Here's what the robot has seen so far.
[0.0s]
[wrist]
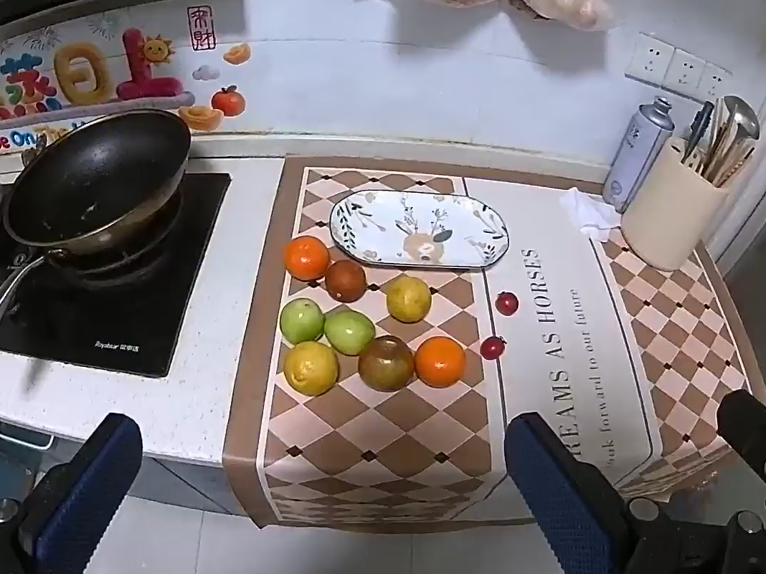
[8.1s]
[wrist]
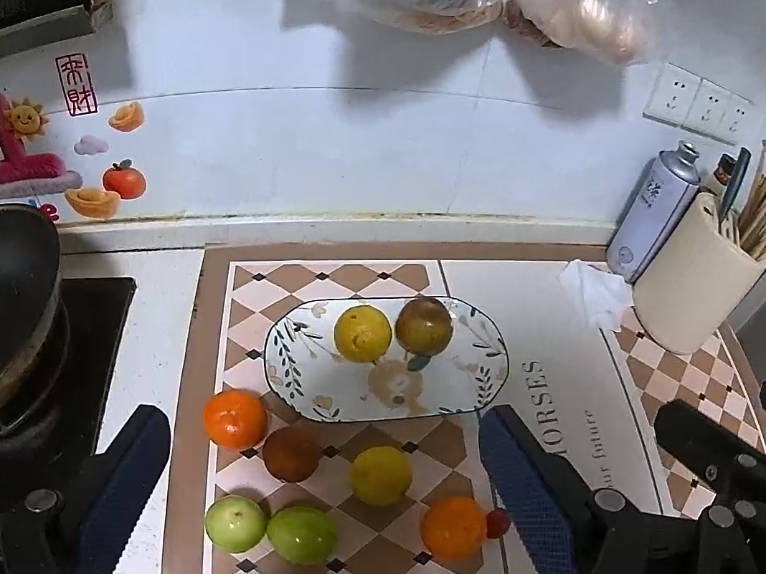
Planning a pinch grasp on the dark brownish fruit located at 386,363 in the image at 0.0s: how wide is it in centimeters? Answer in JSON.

{"value_cm": 6.4}

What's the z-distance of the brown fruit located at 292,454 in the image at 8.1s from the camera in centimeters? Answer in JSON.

{"value_cm": 37.2}

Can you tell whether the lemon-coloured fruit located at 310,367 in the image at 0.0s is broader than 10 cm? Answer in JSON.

{"value": false}

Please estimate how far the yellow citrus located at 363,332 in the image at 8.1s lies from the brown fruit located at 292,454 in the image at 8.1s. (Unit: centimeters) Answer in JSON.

{"value_cm": 14.5}

